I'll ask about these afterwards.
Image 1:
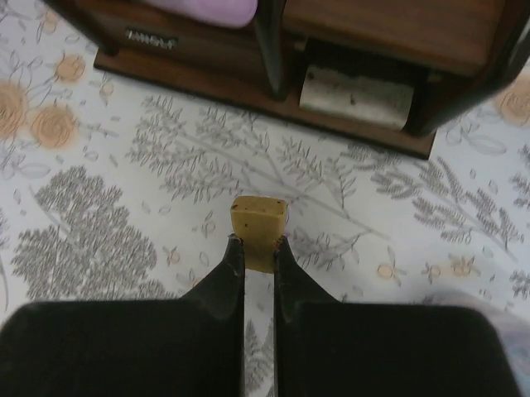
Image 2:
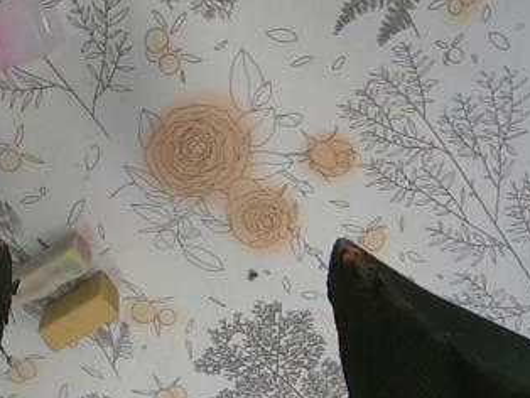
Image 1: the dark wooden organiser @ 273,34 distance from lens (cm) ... 11.6
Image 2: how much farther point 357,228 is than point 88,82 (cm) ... 4.5
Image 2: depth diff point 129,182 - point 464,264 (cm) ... -4.5
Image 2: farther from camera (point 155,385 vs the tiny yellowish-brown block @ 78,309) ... point 155,385
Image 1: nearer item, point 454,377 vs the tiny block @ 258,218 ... point 454,377
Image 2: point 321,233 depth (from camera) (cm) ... 29.8
